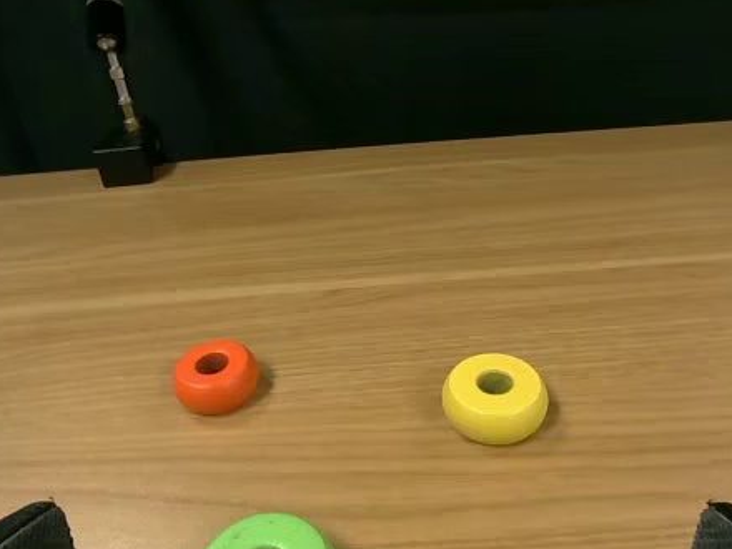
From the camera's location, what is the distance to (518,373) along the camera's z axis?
0.302 m

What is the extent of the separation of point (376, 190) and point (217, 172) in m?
0.157

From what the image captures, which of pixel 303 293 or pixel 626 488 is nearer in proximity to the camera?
pixel 626 488

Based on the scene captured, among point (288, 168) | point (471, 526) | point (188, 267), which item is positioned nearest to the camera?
point (471, 526)

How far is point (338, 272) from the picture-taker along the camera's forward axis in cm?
43.2

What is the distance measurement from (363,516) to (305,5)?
1.786ft

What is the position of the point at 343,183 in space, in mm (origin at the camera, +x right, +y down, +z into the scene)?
(-19, -76, 548)

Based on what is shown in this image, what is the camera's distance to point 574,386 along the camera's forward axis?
1.053 feet

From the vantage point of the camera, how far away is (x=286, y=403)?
330mm

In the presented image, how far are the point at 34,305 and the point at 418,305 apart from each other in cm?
25.6

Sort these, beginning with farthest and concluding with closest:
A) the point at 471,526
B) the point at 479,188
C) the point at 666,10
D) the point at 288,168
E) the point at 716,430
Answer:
the point at 666,10 → the point at 288,168 → the point at 479,188 → the point at 716,430 → the point at 471,526

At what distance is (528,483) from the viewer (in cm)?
27.4

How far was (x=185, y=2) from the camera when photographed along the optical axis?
669mm

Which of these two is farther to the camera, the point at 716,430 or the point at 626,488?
the point at 716,430

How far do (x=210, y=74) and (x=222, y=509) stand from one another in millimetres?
541

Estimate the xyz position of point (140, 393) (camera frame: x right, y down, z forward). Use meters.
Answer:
(-0.121, 0.064, 0.347)

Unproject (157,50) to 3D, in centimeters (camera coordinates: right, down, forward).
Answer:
(-22.1, -23.7, 69.5)

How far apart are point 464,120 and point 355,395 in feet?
1.484

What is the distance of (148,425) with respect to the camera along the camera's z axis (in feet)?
1.070

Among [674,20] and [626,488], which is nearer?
[626,488]

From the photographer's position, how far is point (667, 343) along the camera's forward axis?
1.121 ft

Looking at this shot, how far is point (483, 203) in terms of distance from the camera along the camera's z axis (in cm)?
49.7

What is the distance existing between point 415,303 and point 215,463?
0.508 feet
